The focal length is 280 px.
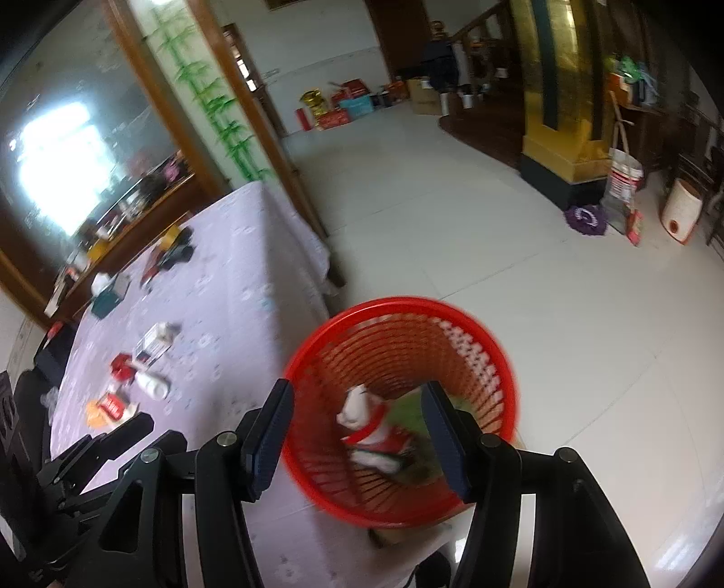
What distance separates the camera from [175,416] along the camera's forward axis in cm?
30.0

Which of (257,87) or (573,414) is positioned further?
(257,87)

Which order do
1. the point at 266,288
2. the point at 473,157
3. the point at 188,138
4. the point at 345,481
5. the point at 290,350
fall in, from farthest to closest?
the point at 473,157, the point at 188,138, the point at 266,288, the point at 290,350, the point at 345,481

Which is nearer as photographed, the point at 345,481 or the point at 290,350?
the point at 345,481

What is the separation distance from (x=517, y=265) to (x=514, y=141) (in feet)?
4.054

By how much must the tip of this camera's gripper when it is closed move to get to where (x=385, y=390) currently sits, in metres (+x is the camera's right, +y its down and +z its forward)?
(0.034, 0.059, 0.202)

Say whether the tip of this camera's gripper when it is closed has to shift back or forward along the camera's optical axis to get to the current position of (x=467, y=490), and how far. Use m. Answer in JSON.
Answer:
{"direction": "back", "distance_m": 0.068}

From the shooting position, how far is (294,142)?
325.5 centimetres

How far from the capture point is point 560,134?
3.180 feet

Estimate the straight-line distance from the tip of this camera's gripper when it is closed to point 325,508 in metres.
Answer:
0.123

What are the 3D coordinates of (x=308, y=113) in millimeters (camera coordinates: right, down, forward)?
(-720, -2949, 3303)

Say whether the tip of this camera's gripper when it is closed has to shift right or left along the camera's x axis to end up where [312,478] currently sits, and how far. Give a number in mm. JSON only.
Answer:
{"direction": "left", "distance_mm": 38}

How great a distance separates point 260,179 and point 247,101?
379 millimetres

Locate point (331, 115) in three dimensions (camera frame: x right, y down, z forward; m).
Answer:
(-0.352, -2.724, 3.115)

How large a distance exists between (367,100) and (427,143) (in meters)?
1.774

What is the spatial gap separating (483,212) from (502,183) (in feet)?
1.279

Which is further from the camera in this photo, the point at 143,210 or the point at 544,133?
the point at 544,133

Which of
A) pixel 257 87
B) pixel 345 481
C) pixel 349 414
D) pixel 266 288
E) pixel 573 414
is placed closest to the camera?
pixel 345 481

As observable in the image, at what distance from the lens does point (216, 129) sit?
76.6 cm

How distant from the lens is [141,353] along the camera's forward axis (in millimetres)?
353

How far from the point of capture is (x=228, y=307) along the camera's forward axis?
1.258 feet

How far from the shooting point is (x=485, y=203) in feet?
4.820

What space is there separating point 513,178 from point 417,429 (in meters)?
1.953

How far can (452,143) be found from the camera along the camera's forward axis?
203.4 cm

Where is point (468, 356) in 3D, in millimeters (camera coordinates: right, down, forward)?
(106, 42, 248)

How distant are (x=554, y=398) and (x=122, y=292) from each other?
1.456 m

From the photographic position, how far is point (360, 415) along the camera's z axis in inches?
11.38
